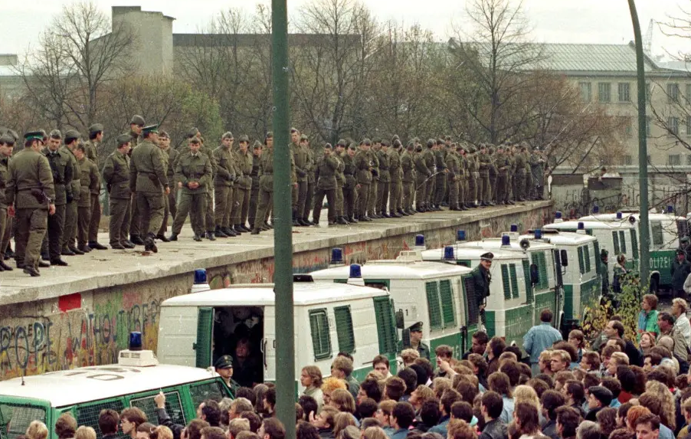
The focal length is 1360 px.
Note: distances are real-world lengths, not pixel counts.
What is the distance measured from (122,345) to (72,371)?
5.28 m

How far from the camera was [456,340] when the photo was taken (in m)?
19.6

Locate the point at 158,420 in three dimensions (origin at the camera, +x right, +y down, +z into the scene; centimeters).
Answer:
(-156, 168, 1129)

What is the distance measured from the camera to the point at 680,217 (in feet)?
66.9

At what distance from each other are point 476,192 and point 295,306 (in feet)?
86.7

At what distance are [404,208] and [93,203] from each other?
620 inches

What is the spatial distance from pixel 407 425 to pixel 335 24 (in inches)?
1621

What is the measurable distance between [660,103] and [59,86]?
34042 millimetres

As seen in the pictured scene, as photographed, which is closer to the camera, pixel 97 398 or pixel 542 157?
pixel 97 398

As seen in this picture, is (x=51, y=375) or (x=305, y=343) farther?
(x=305, y=343)

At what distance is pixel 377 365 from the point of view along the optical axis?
13.7 metres

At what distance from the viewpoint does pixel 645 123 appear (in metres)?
22.1

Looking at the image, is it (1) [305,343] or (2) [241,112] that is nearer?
(1) [305,343]

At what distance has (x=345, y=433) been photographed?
9.62 meters

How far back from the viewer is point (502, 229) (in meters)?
41.1

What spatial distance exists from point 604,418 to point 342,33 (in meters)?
41.8

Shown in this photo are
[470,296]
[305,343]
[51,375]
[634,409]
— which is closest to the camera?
[634,409]

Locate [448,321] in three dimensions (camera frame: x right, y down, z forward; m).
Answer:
(1.46, 1.45, 19.32)

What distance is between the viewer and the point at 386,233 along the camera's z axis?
96.0 feet

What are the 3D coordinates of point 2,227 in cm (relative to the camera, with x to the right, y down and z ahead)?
(-423, 9, 1670)

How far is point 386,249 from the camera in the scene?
29.3 m

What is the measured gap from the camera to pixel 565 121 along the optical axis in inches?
2471

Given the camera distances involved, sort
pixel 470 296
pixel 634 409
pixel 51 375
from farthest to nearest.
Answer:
1. pixel 470 296
2. pixel 51 375
3. pixel 634 409
